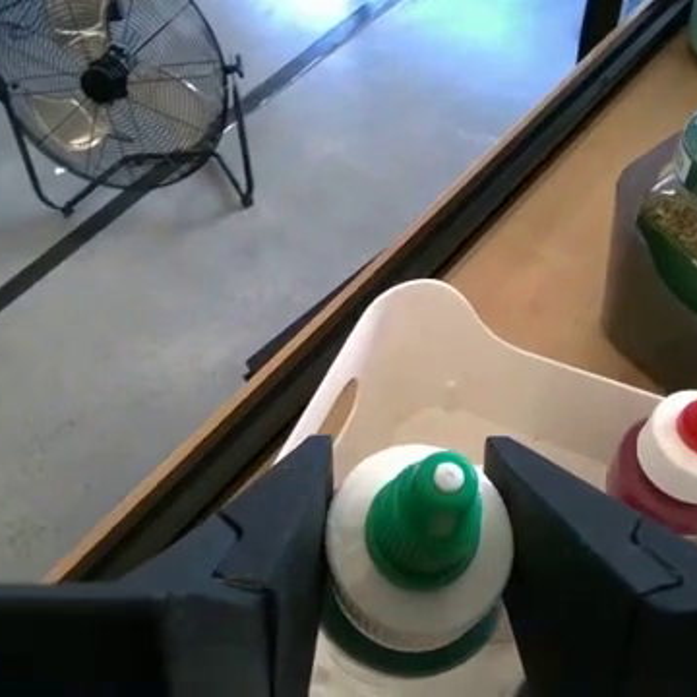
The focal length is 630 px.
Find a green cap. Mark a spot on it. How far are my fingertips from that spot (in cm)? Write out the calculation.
Where the fingertips would meet: at (406, 464), depth ≈ 11.0 cm
Green cap: at (423, 523), depth ≈ 7.4 cm
Ahead = object depth − fingertip depth = 7.4 − 11.0 = -3.6 cm
Right of the fingertips ≈ -0.1 cm
Down from the fingertips ≈ 0.1 cm
Straight-line distance = √(ahead² + right² + down²) = √((-3.6)² + (-0.1)² + 0.1²) = 3.6 cm
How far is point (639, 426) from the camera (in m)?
0.16
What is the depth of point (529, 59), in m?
1.62
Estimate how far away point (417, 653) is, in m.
0.09
